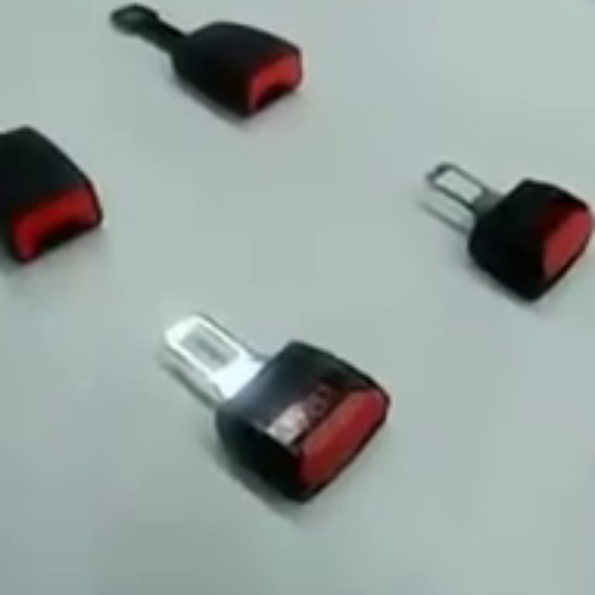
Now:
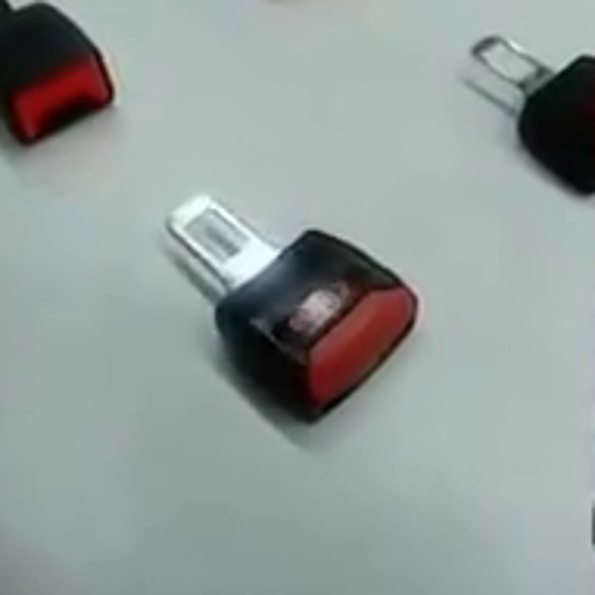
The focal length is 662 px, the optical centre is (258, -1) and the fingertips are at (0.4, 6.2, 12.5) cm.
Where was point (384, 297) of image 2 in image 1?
[362, 397]
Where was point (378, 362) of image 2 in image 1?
[356, 453]
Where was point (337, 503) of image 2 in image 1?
[324, 577]
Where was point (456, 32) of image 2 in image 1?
[411, 160]
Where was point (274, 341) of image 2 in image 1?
[270, 437]
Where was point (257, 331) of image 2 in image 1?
[254, 430]
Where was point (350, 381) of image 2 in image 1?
[333, 469]
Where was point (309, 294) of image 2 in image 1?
[297, 396]
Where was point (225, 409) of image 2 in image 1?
[224, 498]
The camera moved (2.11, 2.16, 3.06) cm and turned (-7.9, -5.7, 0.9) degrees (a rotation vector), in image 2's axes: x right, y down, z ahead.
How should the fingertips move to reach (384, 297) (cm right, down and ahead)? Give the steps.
Match in image 1: (362, 397)
Lens distortion: too large to triangulate
Depth by eye ≈ 17.9 cm
Right of the camera ≈ 3.7 cm
Down from the camera ≈ 8.8 cm
Offset = (right, down, depth) - fingertips = (3.7, 8.8, 17.9) - (0.4, 6.2, 12.5) = (3.3, 2.6, 5.4) cm
Between the fingers? no
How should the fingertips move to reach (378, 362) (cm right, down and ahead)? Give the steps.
Match in image 1: (356, 453)
Lens distortion: too large to triangulate
Depth by eye ≈ 18.2 cm
Right of the camera ≈ 3.7 cm
Down from the camera ≈ 11.4 cm
Offset = (right, down, depth) - fingertips = (3.7, 11.4, 18.2) - (0.4, 6.2, 12.5) = (3.3, 5.2, 5.7) cm
Between the fingers? no
